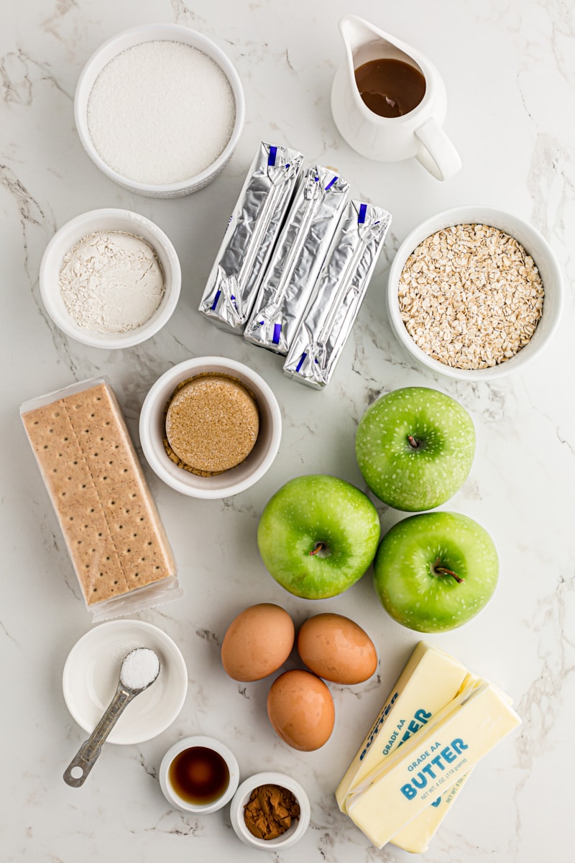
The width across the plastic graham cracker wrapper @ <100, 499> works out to 2.3 inches.
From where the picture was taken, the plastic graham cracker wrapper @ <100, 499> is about 19.4 inches away.
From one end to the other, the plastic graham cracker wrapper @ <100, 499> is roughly 5.7 inches.
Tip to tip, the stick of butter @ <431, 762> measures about 4.8 inches.
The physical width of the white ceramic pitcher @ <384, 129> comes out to 2.7 inches.
